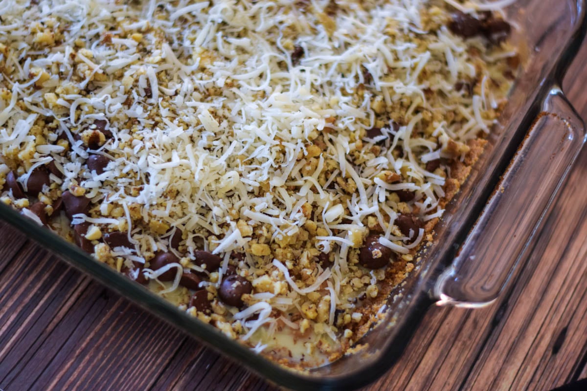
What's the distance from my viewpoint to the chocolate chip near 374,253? 23.0 cm
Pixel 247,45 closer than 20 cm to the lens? no
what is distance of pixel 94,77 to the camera 23.7 cm
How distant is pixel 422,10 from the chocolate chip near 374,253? 9.8 cm
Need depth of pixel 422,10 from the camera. 27.0 cm
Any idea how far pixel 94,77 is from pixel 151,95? 1.9 cm
